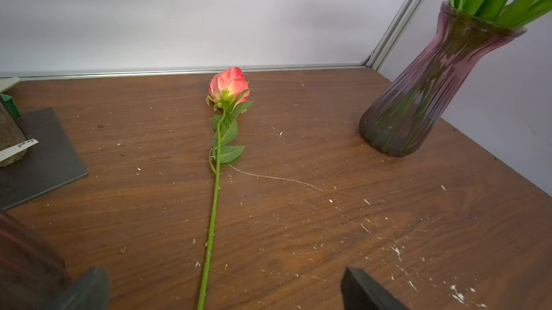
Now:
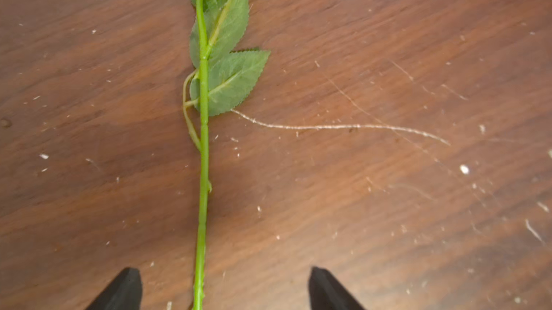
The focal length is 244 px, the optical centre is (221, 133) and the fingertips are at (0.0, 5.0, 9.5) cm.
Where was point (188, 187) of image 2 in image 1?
[207, 190]
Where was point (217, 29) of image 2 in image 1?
[225, 134]
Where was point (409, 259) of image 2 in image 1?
[312, 233]
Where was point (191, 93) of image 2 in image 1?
[212, 154]
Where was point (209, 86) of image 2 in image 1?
[220, 152]
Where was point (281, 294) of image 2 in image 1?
[252, 241]
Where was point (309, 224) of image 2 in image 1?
[264, 212]
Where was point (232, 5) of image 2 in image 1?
[231, 128]
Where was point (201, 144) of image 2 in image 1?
[216, 172]
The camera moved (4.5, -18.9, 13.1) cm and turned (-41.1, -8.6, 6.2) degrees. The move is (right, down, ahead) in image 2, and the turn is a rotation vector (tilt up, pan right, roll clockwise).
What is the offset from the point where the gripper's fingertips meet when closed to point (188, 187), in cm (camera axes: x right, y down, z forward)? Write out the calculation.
In image 1: (207, 190)
Lens distortion: small
With the camera's turn undone = (207, 190) rotated by (41.1, 8.6, -6.2) degrees = (242, 3)
Parallax in y = 3 - 187 = -184 px
Pixels from centre = 3 - 133 = -130 px
Depth = (focal length * move down - pixels from centre * move ahead) / parallax = (244 * (-18.9) - (-130) * 13.1) / (-184) = (-4611.6 - (-1703)) / (-184) = -2908.6 / (-184) = 15.8 cm
Right of the camera: about -2.2 cm
Down from the camera: about 3.3 cm
From the fingertips = (right, down, depth) - fingertips = (-2.2, 3.3, 15.8) - (0.0, 5.0, 9.5) = (-2.2, -1.7, 6.3) cm
Between the fingers? no
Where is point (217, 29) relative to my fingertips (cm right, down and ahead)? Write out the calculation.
In image 1: (225, 134)
Lens distortion: small, but non-square pixels can throw off triangulation
Depth by eye: about 15.2 cm
Right of the camera: about -0.3 cm
Down from the camera: about -6.1 cm
From the fingertips = (right, down, depth) - fingertips = (-0.3, -6.1, 15.2) - (0.0, 5.0, 9.5) = (-0.3, -11.1, 5.7) cm
Between the fingers? no
